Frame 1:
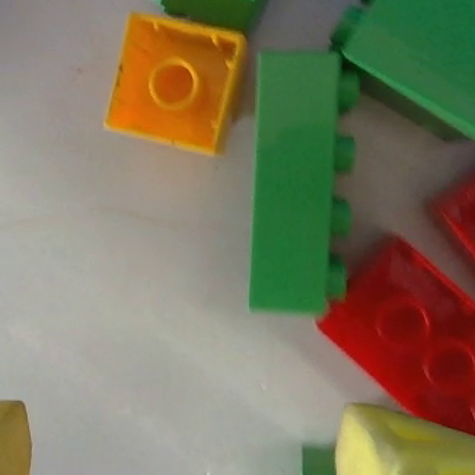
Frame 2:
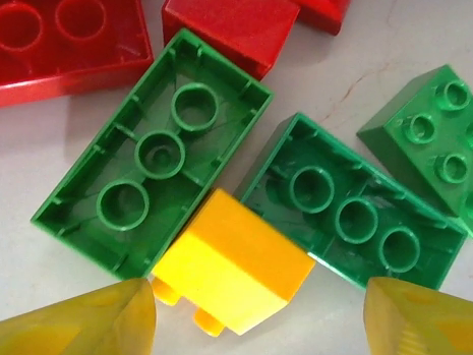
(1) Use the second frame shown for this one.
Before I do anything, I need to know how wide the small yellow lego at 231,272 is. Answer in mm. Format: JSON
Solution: {"answer_mm": 31}
